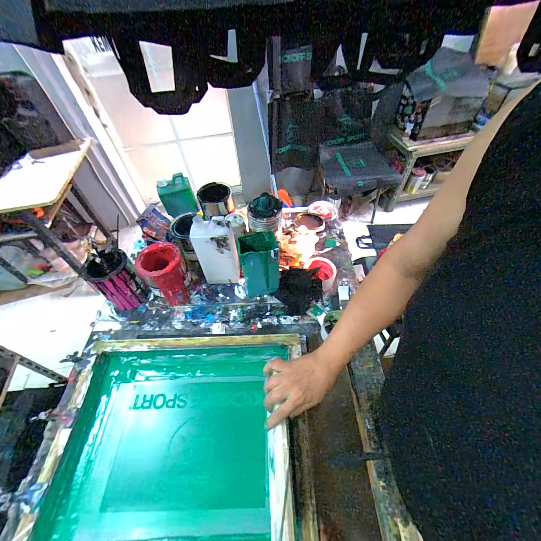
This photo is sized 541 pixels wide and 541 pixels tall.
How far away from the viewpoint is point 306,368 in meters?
0.468

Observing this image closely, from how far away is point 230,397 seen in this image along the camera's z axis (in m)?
0.576

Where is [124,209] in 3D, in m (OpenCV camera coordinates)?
(-1.188, -0.496, 2.066)

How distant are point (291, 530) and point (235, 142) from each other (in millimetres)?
2421

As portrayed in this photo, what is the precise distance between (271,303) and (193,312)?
22.0cm

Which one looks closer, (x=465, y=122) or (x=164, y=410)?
(x=164, y=410)

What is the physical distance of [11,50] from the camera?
1172 mm

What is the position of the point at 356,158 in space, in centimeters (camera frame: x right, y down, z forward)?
(63.3, -82.4, 186.9)

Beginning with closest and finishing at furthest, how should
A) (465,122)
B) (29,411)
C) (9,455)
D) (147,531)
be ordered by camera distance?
1. (147,531)
2. (9,455)
3. (29,411)
4. (465,122)

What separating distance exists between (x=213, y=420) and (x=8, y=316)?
1930 mm

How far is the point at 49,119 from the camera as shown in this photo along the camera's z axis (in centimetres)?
140.7

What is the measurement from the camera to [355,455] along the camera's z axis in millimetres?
502

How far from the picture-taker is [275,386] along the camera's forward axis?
18.15 inches

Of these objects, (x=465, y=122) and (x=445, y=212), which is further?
(x=465, y=122)

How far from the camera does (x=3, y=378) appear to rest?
1.029 meters

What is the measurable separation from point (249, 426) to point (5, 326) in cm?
195.3

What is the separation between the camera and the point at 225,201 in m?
0.783

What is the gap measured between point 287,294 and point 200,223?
30.2cm

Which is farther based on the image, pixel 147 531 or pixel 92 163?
pixel 92 163

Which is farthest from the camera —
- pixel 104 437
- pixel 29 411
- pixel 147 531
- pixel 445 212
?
pixel 29 411

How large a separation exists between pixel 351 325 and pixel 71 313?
2005mm

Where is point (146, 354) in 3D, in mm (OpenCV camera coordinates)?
(-313, 212, 638)

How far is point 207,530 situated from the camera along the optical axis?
0.447 metres
